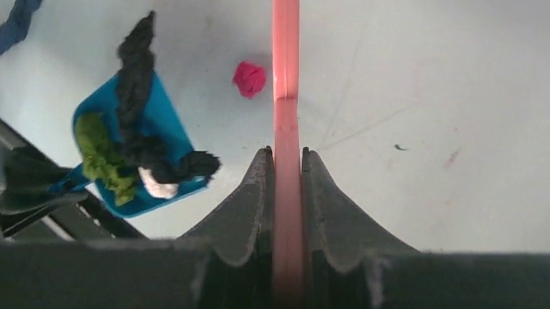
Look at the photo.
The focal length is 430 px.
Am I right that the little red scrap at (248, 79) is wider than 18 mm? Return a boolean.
true

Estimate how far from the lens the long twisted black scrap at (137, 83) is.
355 mm

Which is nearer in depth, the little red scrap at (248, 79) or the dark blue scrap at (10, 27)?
the little red scrap

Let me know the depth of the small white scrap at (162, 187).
361 mm

